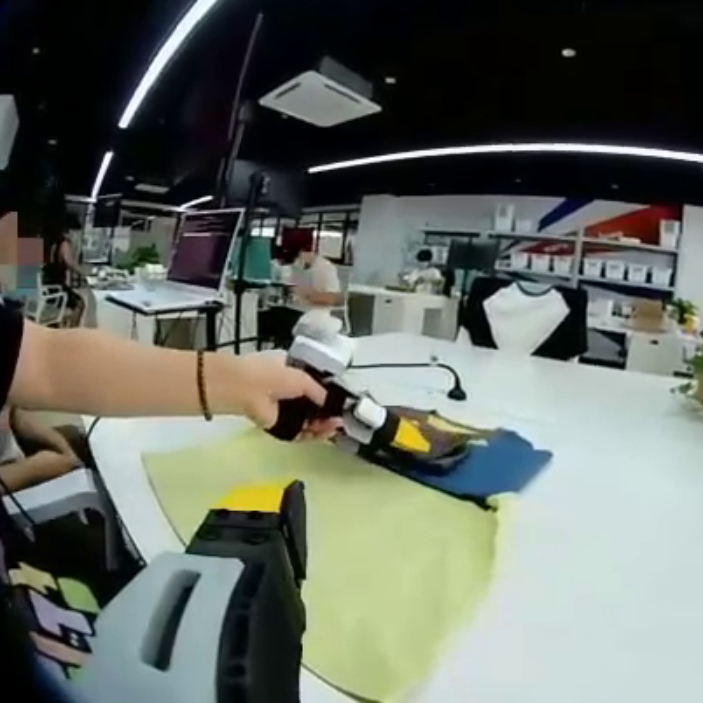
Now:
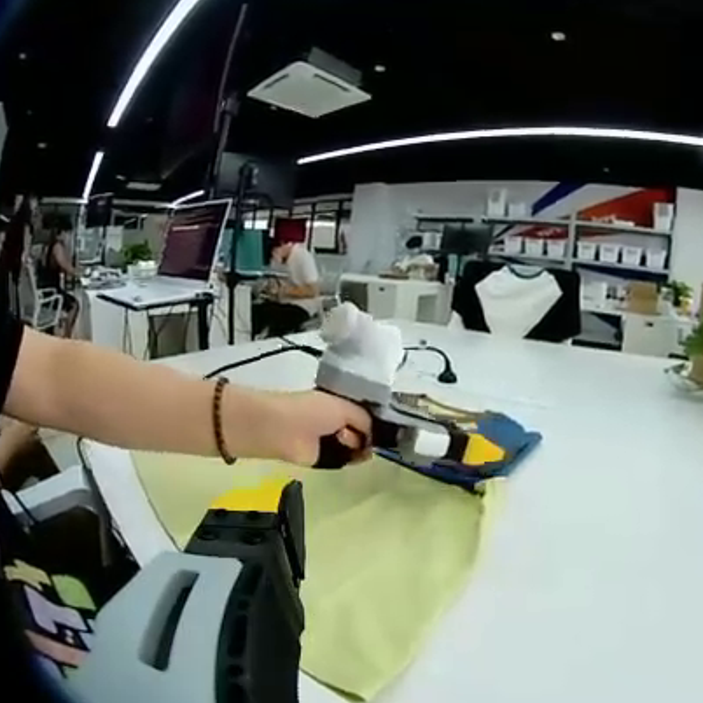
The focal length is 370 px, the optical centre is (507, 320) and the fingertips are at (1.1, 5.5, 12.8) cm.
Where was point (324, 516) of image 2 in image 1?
[335, 527]
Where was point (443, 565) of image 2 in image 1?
[458, 577]
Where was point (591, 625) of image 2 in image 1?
[601, 635]
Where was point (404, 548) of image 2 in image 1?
[418, 559]
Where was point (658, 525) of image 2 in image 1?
[664, 541]
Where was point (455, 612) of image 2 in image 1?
[471, 623]
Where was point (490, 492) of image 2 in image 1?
[502, 507]
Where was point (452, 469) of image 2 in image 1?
[463, 484]
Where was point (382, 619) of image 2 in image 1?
[400, 628]
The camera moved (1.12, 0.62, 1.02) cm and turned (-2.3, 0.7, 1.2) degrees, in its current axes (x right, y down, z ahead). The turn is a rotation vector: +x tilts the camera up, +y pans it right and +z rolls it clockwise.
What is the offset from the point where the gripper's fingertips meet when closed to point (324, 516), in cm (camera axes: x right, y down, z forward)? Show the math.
In image 1: (335, 527)
Lens distortion: too large to triangulate
Depth by eye ~ 25.5 cm
Right of the camera ~ -15.6 cm
Down from the camera ~ 16.8 cm
Offset = (right, down, depth) - fingertips = (-15.6, 16.8, 25.5) - (1.1, 5.5, 12.8) = (-16.7, 11.3, 12.7) cm
If I closed now, would that point be between the fingertips? no
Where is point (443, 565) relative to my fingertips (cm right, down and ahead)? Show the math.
In image 1: (458, 577)
Lens distortion: too large to triangulate
Depth by eye ~ 22.7 cm
Right of the camera ~ -4.7 cm
Down from the camera ~ 18.2 cm
Offset = (right, down, depth) - fingertips = (-4.7, 18.2, 22.7) - (1.1, 5.5, 12.8) = (-5.8, 12.7, 9.9) cm
If I closed now, would that point be between the fingertips? no
